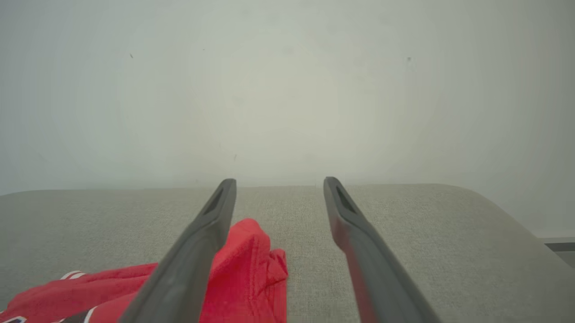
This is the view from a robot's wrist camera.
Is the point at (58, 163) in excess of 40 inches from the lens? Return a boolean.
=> false
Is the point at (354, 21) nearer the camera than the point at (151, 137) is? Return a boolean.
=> true
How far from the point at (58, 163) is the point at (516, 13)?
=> around 44.5 inches
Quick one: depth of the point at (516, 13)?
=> around 14.8 inches
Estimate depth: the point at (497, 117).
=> around 18.2 inches
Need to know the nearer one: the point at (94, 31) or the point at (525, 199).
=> the point at (94, 31)
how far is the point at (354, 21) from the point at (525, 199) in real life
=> around 24.0 inches
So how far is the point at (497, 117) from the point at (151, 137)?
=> around 31.4 inches
